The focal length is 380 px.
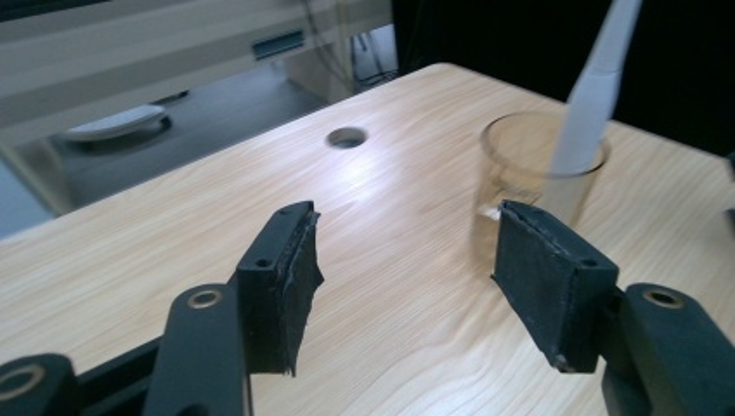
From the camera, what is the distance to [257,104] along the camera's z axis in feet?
6.100

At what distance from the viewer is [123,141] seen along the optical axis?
1.687 meters

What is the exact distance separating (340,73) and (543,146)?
1.465 metres

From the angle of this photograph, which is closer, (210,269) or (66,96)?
(210,269)

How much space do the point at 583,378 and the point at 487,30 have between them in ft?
4.711

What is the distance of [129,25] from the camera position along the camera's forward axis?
1096mm

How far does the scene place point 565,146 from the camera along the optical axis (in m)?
0.231

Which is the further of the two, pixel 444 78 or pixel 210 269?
pixel 444 78

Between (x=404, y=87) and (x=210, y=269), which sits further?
(x=404, y=87)

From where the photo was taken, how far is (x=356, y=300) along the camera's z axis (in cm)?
28.2

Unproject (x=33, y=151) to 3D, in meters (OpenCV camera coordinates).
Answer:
(-1.129, -0.191, 1.260)

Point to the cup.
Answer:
(543,169)

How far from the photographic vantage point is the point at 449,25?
4.475 feet

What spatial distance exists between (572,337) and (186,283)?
11.87 inches

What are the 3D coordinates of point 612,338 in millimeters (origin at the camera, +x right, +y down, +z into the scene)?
(44, 23, 67)

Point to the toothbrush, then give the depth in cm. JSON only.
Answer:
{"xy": [593, 85], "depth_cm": 20.4}

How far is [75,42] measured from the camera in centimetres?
104.4

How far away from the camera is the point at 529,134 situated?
0.277 meters

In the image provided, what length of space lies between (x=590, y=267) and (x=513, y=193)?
0.579ft
